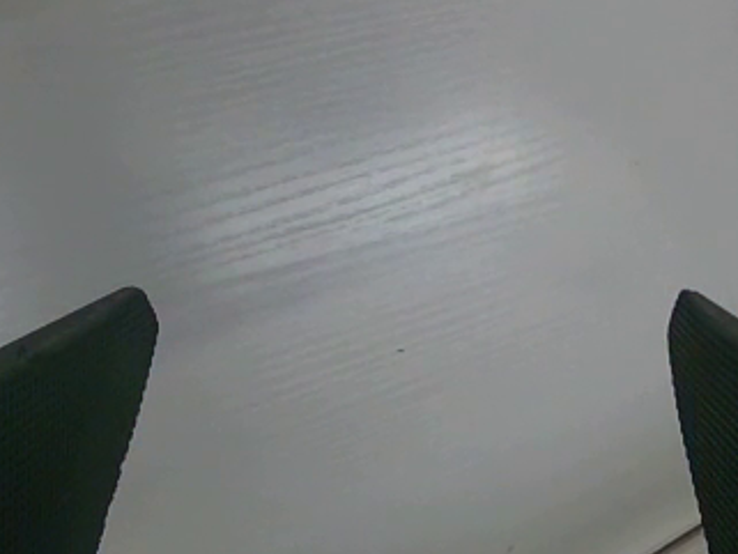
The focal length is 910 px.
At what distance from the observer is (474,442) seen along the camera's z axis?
338 millimetres

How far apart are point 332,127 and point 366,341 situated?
0.241 ft

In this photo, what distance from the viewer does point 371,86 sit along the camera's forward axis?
25.9 centimetres

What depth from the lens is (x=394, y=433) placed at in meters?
0.316

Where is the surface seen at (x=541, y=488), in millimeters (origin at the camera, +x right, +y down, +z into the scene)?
(70, 85, 370)

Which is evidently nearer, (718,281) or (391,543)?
(391,543)

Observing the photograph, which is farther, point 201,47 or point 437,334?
point 437,334

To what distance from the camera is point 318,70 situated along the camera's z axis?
9.79 inches

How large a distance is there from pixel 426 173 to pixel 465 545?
15.8cm

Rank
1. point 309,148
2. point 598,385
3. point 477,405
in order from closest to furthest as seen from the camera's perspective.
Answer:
point 309,148
point 477,405
point 598,385

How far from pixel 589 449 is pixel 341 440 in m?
0.126

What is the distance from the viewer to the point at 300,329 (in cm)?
27.9

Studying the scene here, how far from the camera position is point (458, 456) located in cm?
33.7

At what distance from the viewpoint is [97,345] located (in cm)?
12.9

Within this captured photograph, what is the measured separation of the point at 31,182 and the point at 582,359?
0.219m

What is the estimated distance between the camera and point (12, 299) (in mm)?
231

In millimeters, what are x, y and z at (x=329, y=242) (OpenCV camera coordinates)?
(-11, -11, 273)

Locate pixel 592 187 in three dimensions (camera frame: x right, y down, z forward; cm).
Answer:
(8.1, -3.2, 32.1)

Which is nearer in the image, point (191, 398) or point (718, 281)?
point (191, 398)

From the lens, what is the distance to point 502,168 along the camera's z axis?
296mm

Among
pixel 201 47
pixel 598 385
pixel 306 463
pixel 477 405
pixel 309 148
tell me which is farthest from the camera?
pixel 598 385

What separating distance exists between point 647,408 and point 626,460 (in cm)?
2.5

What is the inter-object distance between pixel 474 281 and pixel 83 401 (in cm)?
19.9
